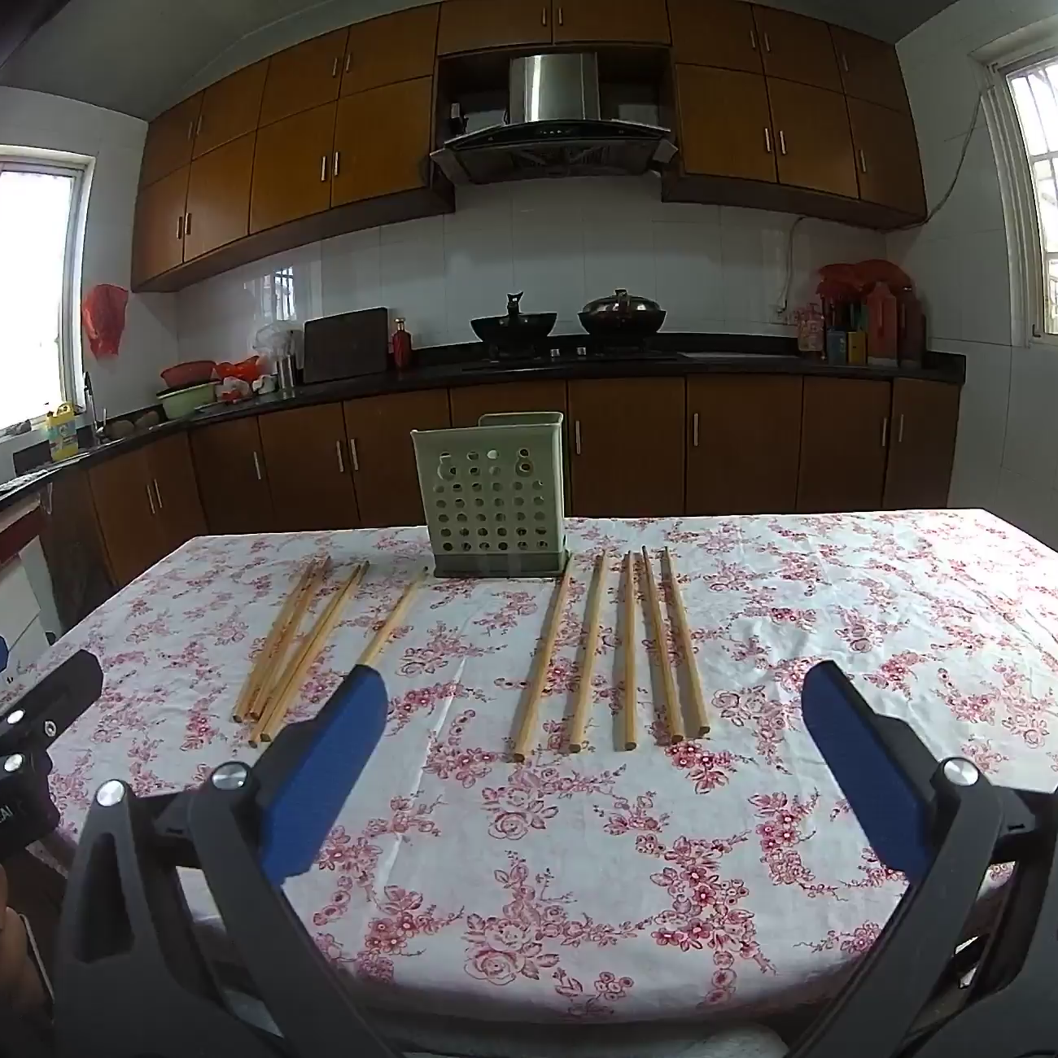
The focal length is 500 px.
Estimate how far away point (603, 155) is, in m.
1.522
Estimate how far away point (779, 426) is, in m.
1.593
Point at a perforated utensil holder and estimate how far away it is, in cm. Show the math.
Pixel: (492, 479)
Edges: (423, 496), (563, 493)
Size in the image = sqrt((563 - 423)**2 + (496 - 493)**2) = 140 px
Real size ~ 12.9 cm
Depth = focal length * real size / size in the image = 500 * 12.9 / 140 = 46.1 cm
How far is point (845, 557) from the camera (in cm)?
48.3
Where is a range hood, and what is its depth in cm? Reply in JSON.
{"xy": [556, 133], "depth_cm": 131.0}
